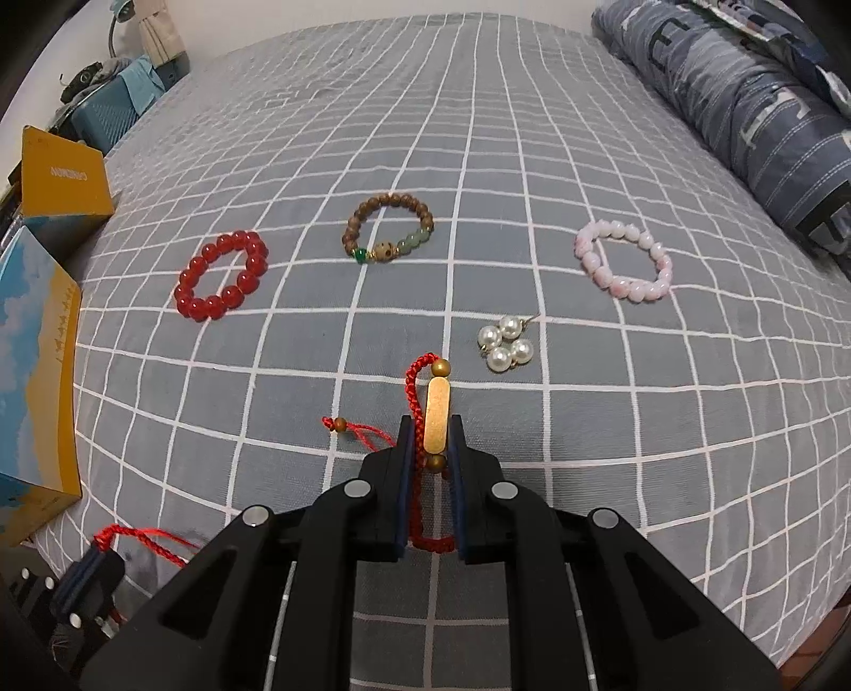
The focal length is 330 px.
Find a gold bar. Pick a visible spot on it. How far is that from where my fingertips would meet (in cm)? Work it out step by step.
Where the fingertips would meet: at (436, 436), depth ≈ 12.9 cm
Gold bar: at (439, 387), depth ≈ 12.2 cm
Forward = object depth - fingertip depth = 12.2 - 12.9 = -0.7 cm
Right of the fingertips ≈ 0.1 cm
Down from the fingertips ≈ -2.1 cm
Total distance = sqrt(forward^2 + right^2 + down^2) = sqrt((-0.7)^2 + 0.1^2 + (-2.1)^2) = 2.2 cm
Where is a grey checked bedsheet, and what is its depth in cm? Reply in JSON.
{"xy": [695, 413], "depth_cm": 13.7}
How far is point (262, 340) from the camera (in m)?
0.161
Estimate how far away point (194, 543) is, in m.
0.107
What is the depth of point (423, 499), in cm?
12.6
